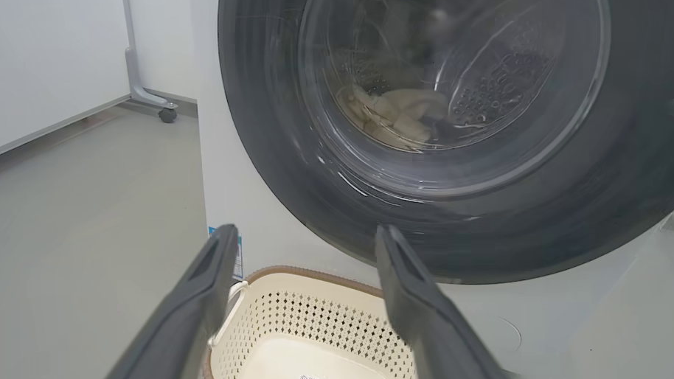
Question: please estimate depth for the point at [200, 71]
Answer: 46.8 centimetres.

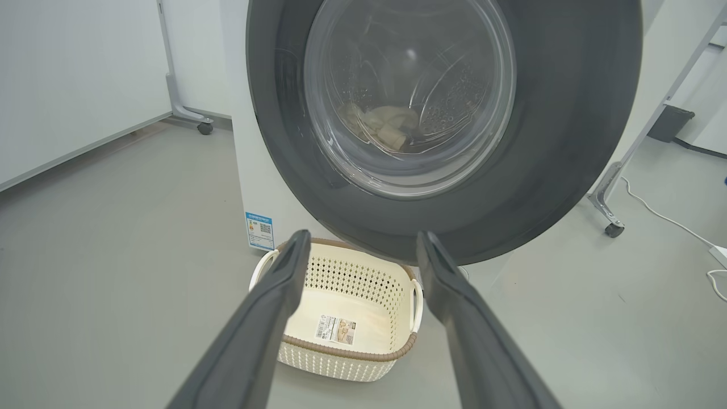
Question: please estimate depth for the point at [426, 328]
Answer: 62.3 centimetres.

